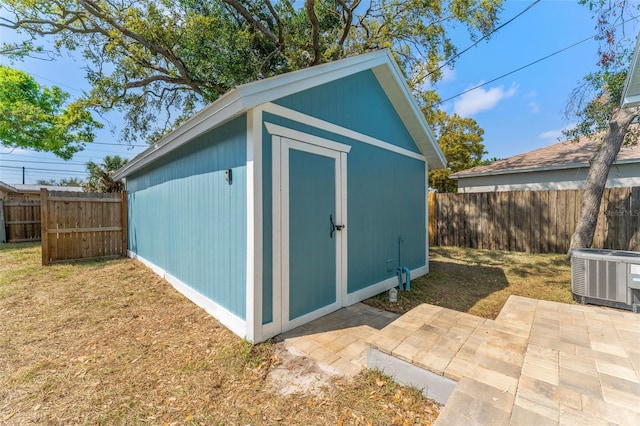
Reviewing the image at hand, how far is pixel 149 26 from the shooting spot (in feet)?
26.7

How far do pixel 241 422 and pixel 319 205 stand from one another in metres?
2.36

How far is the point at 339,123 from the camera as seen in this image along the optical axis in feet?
12.9

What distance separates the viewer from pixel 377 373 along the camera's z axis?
2.37 metres

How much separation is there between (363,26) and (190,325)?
10.2 metres

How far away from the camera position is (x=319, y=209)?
3.60m

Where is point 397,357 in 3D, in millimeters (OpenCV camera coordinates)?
(651, 1214, 2283)

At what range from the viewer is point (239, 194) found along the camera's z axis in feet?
10.1

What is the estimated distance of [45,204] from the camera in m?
6.77

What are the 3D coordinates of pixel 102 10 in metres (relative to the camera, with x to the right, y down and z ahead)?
(-6.30, -5.87, 7.87)

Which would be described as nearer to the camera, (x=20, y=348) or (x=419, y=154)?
(x=20, y=348)

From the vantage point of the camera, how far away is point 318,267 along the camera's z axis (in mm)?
3576

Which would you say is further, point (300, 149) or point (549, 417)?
point (300, 149)

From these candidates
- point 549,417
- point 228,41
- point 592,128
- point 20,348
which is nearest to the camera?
point 549,417

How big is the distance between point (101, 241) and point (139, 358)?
22.1 ft

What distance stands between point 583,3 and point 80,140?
21.0 metres

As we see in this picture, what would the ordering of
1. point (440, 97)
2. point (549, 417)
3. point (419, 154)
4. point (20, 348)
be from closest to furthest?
point (549, 417) < point (20, 348) < point (419, 154) < point (440, 97)

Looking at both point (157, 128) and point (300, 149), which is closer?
point (300, 149)

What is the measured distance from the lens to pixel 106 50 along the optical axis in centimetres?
849

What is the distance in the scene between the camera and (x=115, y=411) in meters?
2.02

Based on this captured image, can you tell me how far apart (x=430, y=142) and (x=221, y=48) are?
7.29m

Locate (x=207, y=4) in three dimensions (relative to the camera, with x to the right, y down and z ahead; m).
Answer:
(-3.68, -6.82, 8.88)

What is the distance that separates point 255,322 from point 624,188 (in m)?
9.40
